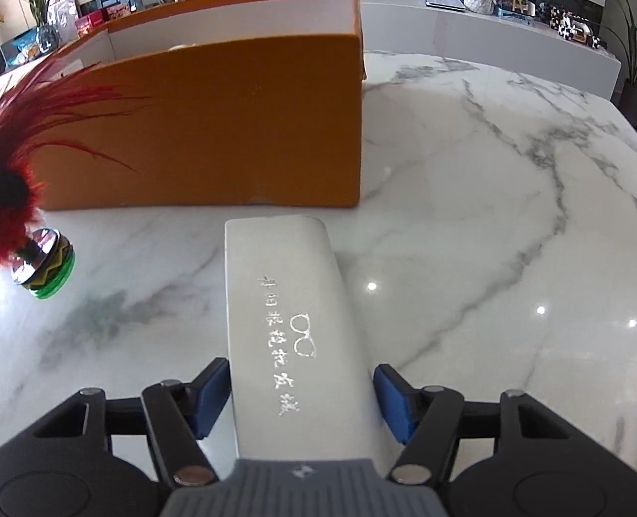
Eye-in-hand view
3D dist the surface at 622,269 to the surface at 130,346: 0.337m
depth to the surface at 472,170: 0.274m
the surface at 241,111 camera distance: 0.194m
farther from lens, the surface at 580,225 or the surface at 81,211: the surface at 81,211
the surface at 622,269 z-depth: 0.206m
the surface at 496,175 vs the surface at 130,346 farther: the surface at 496,175
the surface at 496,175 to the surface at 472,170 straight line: 0.020m
